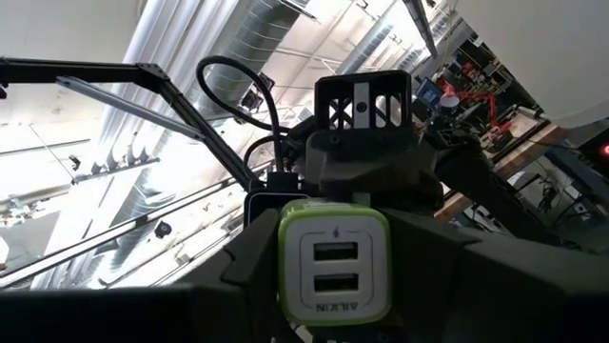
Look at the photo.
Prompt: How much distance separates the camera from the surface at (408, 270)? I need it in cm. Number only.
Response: 7.9

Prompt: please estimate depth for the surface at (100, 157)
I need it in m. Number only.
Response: 2.572

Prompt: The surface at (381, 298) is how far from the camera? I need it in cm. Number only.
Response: 8.4

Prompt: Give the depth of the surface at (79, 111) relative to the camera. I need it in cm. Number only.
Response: 249.1

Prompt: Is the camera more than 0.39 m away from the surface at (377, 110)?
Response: no

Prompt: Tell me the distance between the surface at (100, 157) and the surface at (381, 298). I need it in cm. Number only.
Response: 302.6

